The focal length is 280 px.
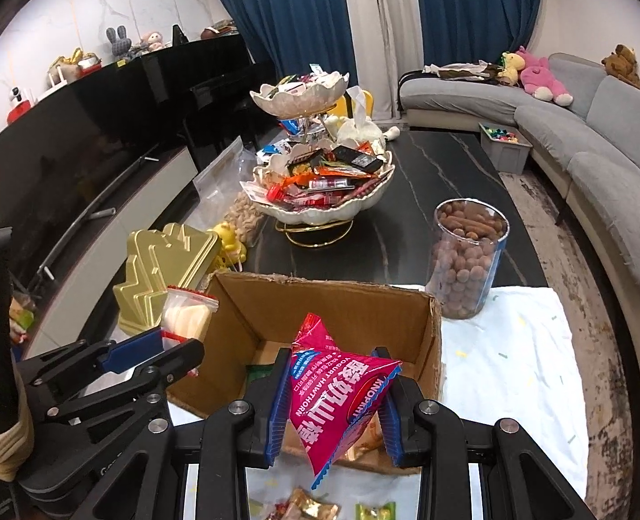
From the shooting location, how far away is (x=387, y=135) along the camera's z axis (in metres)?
0.812

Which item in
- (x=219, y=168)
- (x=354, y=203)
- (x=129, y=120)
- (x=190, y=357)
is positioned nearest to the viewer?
(x=190, y=357)

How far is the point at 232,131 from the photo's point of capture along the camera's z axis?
1.848 metres

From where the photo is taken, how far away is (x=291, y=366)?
0.102m

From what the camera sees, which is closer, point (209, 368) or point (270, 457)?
point (270, 457)

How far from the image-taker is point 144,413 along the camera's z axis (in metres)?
0.080

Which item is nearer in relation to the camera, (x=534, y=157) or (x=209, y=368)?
(x=209, y=368)

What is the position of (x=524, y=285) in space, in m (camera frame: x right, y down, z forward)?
(0.341, 0.037, 0.368)

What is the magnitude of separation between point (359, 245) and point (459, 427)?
453mm

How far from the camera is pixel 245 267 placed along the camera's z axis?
20.64 inches

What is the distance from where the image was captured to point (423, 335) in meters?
0.261

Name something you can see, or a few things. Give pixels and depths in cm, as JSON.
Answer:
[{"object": "pink triangular snack packet", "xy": [333, 398], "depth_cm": 8.5}]

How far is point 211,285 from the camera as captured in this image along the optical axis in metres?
0.288

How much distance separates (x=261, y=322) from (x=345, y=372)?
27.1 cm

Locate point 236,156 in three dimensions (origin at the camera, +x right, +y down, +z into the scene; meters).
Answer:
(-0.192, -0.240, 0.587)

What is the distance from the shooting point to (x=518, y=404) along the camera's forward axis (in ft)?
0.797

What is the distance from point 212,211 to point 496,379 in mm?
555

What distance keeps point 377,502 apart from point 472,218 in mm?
373
